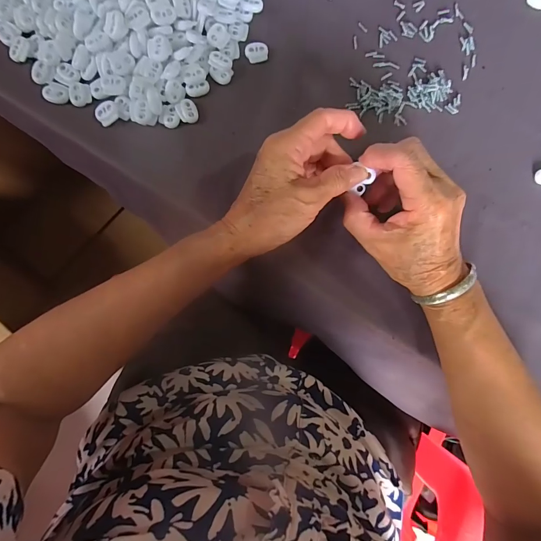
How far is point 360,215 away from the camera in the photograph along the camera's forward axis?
272mm

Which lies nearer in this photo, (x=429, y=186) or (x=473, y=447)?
(x=429, y=186)

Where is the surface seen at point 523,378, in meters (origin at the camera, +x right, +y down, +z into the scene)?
(0.202, 0.087, 0.273)

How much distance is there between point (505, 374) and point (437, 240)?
12.2 cm

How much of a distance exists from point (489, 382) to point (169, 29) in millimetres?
414

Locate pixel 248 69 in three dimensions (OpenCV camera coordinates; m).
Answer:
(-0.022, -0.196, 0.338)

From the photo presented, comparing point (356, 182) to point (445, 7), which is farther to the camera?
point (445, 7)

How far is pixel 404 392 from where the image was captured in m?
0.381

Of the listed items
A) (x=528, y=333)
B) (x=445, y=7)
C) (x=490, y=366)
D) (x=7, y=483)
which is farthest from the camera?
(x=445, y=7)

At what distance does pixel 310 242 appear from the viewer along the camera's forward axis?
0.315m

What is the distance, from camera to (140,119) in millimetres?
315

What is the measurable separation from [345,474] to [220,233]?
0.224m

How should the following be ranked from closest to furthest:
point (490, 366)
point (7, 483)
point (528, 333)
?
point (7, 483), point (490, 366), point (528, 333)

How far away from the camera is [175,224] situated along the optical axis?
0.342 m

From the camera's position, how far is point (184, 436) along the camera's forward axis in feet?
0.944

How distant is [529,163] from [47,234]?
92.6 centimetres

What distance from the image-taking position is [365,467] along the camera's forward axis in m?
0.310

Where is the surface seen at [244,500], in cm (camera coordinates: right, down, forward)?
(-1.6, 14.6, 21.6)

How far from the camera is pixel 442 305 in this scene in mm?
281

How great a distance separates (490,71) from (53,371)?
487 millimetres

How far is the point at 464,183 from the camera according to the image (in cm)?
34.2

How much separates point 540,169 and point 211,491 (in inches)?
16.30
